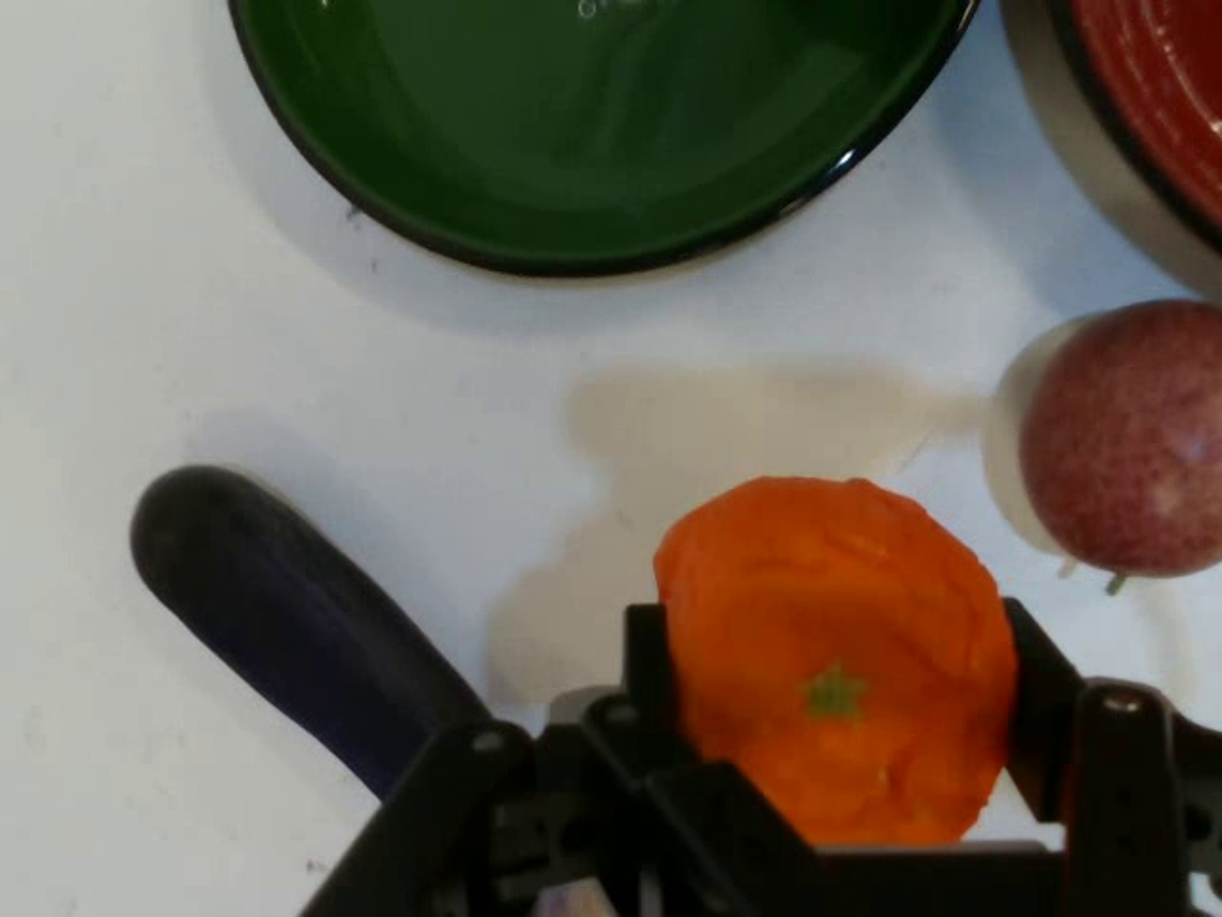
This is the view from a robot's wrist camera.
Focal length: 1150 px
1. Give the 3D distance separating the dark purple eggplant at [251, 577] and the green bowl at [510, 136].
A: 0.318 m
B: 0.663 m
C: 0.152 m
C: 0.152 m
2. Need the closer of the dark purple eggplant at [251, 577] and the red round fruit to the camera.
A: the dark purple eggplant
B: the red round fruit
B: the red round fruit
